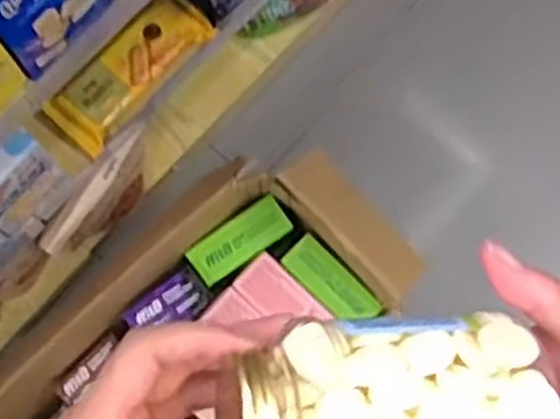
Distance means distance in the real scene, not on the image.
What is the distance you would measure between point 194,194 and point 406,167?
30.26 inches

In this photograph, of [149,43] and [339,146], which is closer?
[149,43]

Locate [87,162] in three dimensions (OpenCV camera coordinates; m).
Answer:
(-0.223, -0.055, 1.029)

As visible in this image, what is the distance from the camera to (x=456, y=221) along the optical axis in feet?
6.66

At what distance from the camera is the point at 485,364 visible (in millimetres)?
356

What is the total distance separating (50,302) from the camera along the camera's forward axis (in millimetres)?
1376

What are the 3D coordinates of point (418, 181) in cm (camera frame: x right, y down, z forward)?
(30.8, -6.3, 200.1)

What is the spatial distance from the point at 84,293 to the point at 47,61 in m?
0.73

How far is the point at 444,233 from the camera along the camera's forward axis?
2.05m

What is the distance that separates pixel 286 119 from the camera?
1.97m

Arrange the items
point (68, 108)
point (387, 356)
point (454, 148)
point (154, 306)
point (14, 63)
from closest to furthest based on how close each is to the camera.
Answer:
1. point (387, 356)
2. point (14, 63)
3. point (68, 108)
4. point (154, 306)
5. point (454, 148)

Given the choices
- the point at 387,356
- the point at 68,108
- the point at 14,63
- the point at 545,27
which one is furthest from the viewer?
the point at 545,27

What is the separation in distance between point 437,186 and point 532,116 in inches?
10.65

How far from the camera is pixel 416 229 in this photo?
2.06 m

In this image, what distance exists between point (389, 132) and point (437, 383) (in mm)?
1632

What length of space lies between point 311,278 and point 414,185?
0.89 metres

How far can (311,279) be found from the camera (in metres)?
1.17

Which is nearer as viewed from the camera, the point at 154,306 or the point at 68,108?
the point at 68,108

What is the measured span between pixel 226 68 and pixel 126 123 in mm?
403

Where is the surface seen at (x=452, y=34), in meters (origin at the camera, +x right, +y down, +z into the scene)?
(0.344, -0.350, 1.801)

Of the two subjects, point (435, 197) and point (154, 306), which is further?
point (435, 197)

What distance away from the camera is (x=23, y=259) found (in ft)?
4.14

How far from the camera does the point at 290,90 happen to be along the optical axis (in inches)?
75.93
